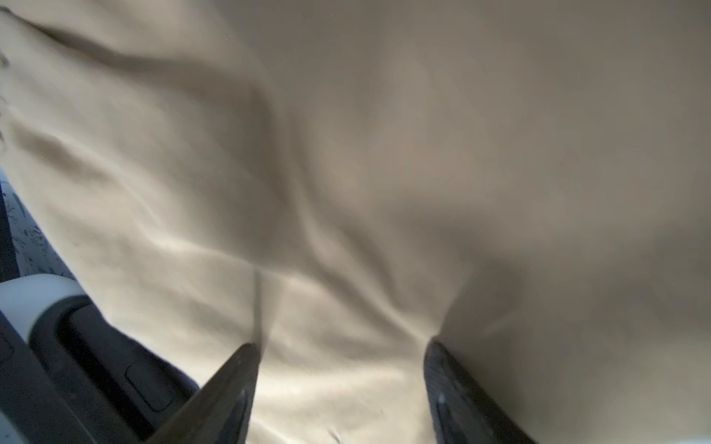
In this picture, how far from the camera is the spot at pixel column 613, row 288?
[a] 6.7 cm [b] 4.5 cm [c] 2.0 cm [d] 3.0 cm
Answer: [a] 6.7 cm
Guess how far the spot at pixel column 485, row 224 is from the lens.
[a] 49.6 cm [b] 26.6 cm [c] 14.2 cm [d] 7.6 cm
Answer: [d] 7.6 cm
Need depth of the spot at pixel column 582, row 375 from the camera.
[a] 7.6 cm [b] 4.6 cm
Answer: [a] 7.6 cm
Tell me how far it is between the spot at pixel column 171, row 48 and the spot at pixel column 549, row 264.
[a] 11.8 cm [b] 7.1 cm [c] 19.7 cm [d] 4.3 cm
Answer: [a] 11.8 cm
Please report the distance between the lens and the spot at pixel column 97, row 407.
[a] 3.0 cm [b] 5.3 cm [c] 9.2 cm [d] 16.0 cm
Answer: [d] 16.0 cm
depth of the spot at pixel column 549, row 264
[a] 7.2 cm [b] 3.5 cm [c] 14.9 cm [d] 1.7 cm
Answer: [a] 7.2 cm
